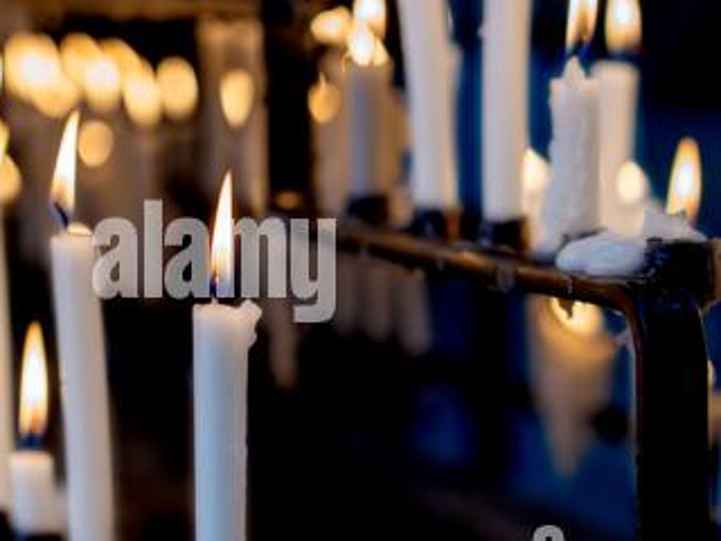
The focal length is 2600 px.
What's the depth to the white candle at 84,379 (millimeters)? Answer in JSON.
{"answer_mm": 816}
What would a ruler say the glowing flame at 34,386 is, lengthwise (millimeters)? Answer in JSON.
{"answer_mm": 38}
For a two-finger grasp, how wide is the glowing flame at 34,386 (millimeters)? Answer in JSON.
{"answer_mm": 9}
